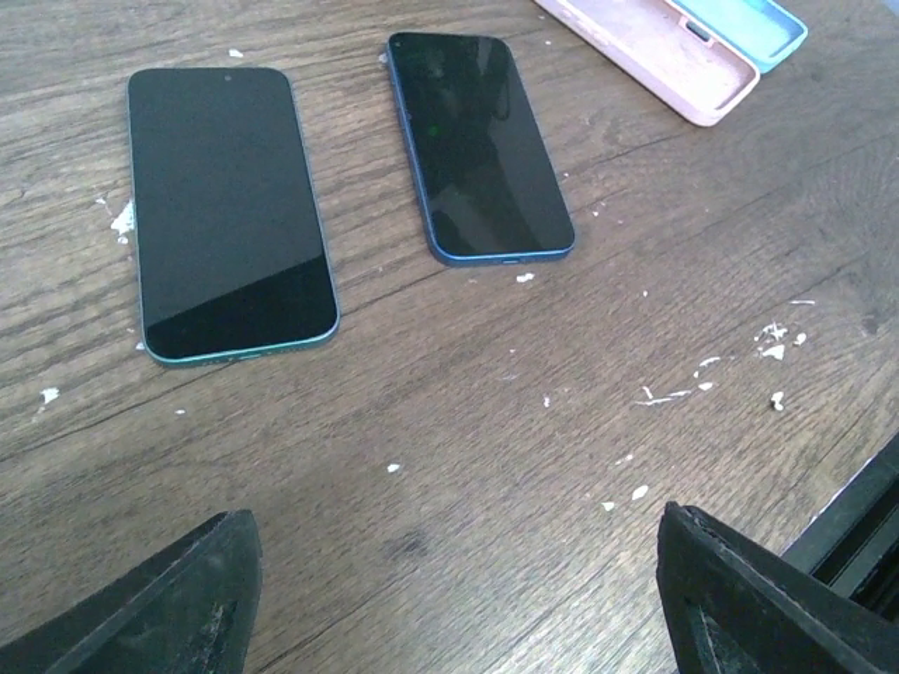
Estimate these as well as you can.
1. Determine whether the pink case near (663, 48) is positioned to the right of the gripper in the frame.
Yes.
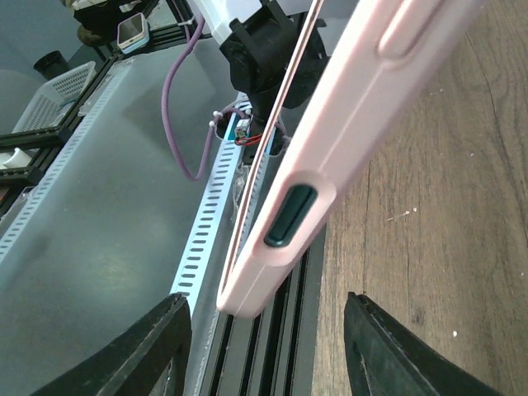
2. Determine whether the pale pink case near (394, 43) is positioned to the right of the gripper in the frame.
Yes.
